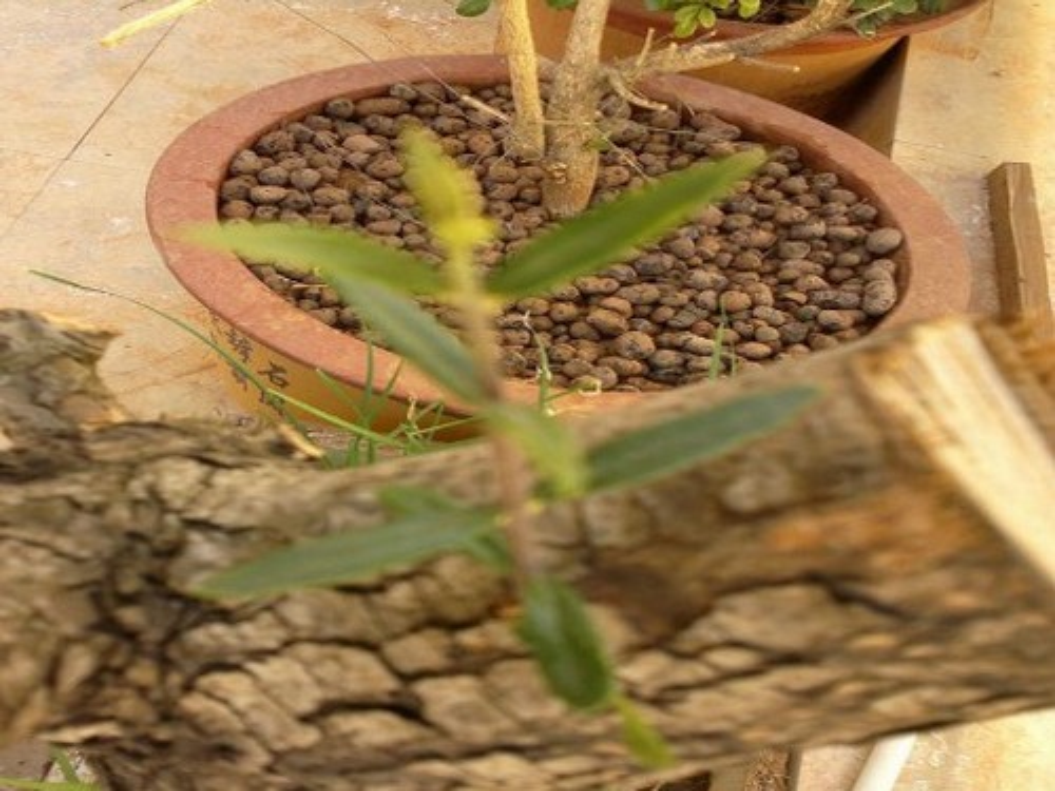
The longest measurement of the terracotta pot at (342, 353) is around 36.0 cm.
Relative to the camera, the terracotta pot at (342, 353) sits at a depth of 104.8 cm.
